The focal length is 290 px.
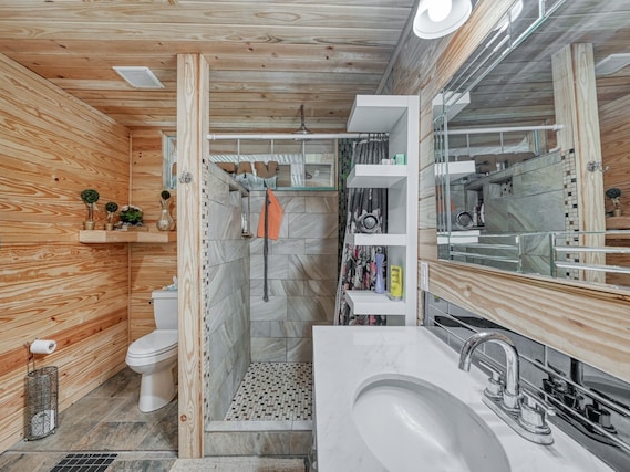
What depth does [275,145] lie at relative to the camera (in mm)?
2838

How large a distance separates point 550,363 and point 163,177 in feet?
10.3

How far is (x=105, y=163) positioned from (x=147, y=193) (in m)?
0.44

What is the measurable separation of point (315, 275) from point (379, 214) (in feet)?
4.02

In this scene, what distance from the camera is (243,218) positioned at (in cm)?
263

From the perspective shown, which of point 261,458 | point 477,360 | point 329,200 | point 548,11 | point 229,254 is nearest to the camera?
point 548,11

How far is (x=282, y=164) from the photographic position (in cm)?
285

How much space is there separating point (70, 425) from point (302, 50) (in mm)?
2796

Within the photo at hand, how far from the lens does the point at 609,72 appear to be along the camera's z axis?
1.71 ft

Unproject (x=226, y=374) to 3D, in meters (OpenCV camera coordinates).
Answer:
(-0.62, 0.96, 2.03)

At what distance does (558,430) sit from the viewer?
644mm

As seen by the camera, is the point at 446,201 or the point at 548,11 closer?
the point at 548,11

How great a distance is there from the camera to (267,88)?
213 cm

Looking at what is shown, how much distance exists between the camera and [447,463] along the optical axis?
727 mm

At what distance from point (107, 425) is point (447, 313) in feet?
7.33

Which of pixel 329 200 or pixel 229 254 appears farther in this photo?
pixel 329 200

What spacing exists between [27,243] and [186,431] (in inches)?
61.0

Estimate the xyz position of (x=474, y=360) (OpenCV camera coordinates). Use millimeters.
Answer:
(535, 421, 995)

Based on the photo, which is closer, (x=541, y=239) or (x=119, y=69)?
(x=541, y=239)

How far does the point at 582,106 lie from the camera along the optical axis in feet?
1.87

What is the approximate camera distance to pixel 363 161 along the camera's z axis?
1.83 metres

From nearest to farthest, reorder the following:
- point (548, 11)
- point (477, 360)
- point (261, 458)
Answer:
point (548, 11) → point (477, 360) → point (261, 458)

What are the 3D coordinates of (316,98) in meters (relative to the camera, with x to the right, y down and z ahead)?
(0.00, -1.07, 2.29)
